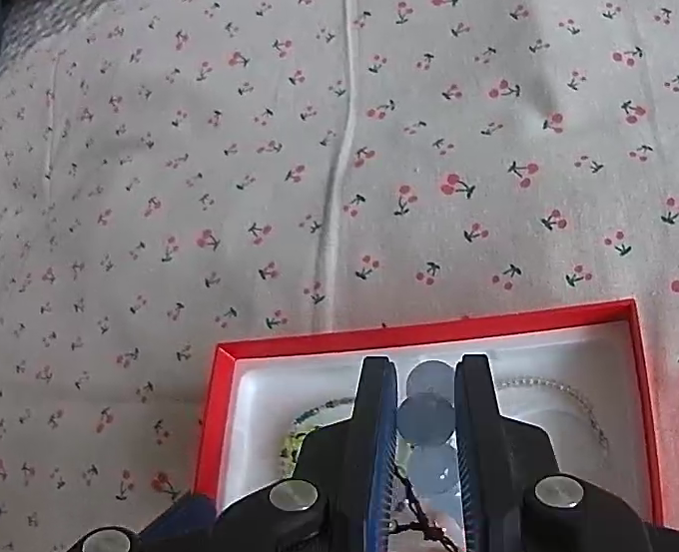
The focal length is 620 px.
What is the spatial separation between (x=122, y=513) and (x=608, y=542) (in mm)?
303

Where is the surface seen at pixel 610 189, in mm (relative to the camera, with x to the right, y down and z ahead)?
(132, -41, 276)

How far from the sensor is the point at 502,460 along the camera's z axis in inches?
3.32

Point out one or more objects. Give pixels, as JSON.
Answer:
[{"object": "pale blue bead bracelet", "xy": [429, 424]}]

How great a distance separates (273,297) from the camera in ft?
1.100

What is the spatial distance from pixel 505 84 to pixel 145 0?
0.348 metres

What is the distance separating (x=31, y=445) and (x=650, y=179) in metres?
0.401

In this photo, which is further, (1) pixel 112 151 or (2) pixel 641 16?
(1) pixel 112 151

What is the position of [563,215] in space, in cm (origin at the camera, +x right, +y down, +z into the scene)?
(10.9, -2.9, 28.3)

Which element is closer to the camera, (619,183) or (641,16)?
(619,183)

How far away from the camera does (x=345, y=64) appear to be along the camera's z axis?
15.70 inches

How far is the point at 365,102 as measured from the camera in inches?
15.18

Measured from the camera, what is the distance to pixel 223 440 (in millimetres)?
259

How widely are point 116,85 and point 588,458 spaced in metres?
0.457

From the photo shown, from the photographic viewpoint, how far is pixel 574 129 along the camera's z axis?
30.9cm

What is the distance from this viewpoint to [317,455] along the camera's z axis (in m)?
0.093

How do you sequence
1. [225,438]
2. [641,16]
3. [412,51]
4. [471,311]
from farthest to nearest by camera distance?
[412,51]
[641,16]
[471,311]
[225,438]

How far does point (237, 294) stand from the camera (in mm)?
348
